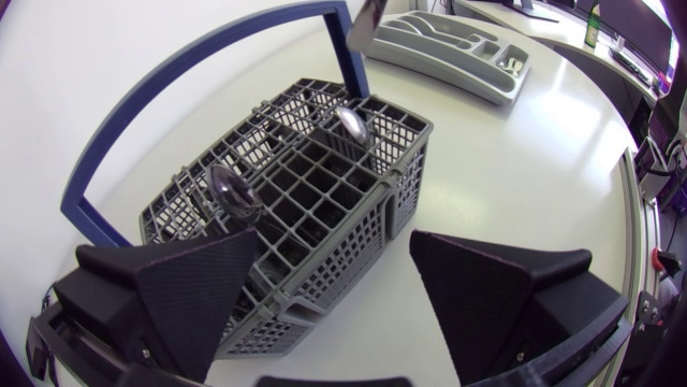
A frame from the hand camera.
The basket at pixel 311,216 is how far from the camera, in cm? 13.4 cm
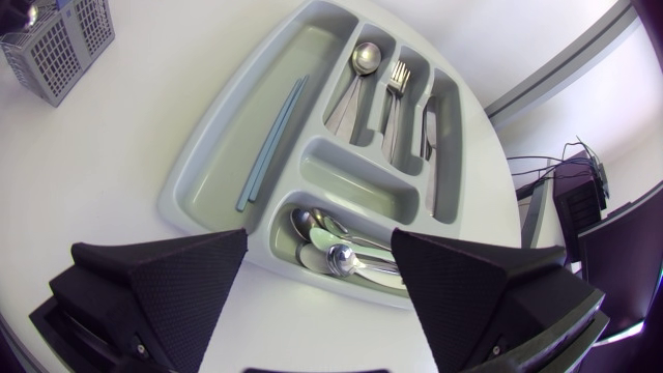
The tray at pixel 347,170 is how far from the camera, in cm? 23.0 cm
